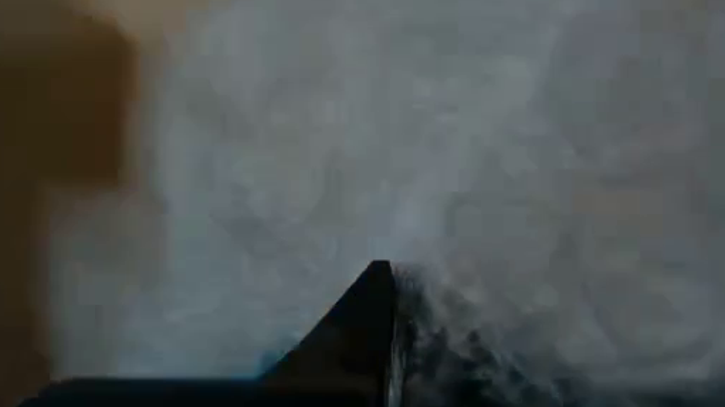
which nearer the surface at 158,404 vs the surface at 328,341:
The surface at 158,404.
the surface at 239,400 z-depth:
3 centimeters.
extra depth of the surface at 378,280 over the surface at 369,322:
2 centimeters.
estimated depth of the surface at 380,309:
8 centimeters.
